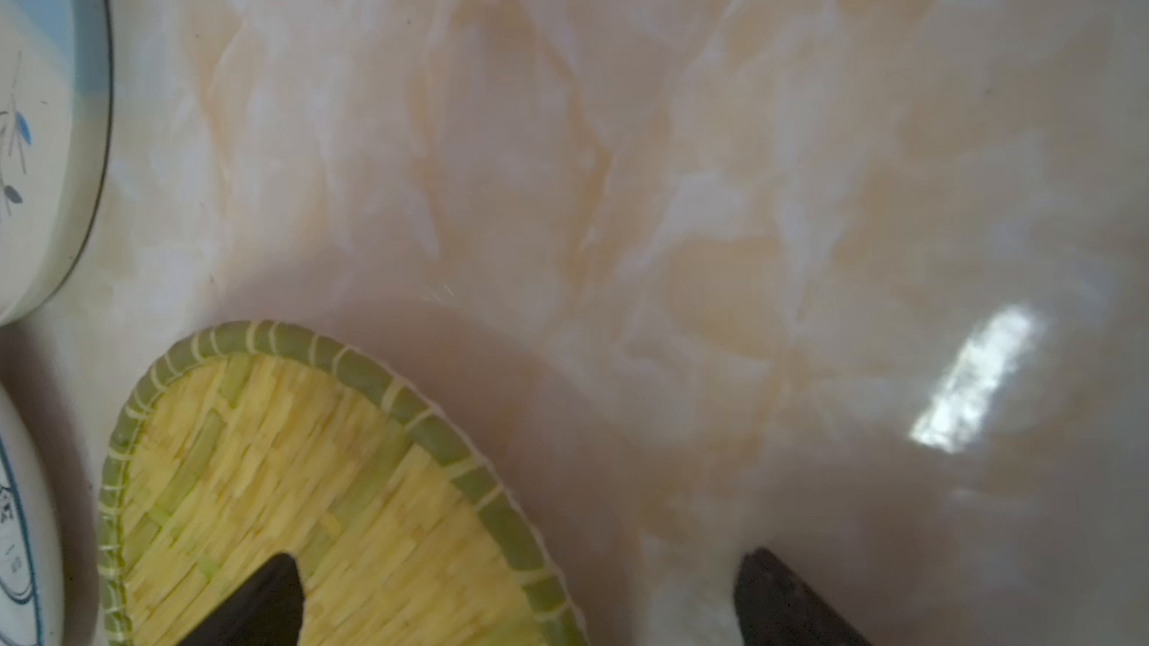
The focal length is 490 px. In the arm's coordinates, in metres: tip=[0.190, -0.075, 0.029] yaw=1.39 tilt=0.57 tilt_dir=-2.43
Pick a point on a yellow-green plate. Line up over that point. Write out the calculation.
Yellow-green plate: at (314, 513)
Where the gripper would land: (554, 520)
Error right in the picture: about -0.067 m
Error up in the picture: about -0.009 m
Picture right, in the arm's axes = (cos(yaw), sin(yaw)) = (cos(1.39), sin(1.39)) = (0.180, 0.984)
Picture up, in the arm's axes = (-sin(yaw), cos(yaw)) = (-0.984, 0.180)
Move = error right * picture right + error up * picture up = -0.067 * (0.180, 0.984) + (-0.009) * (-0.984, 0.180) = (-0.003, -0.068) m
New position = tip + move = (0.190, -0.075) + (-0.003, -0.068) = (0.187, -0.143) m
Distance to move = sqrt((-0.003)^2 + (-0.068)^2) = 0.068 m
Lined up before moving (within 0.02 m)? 0.068 >= 0.02, so no
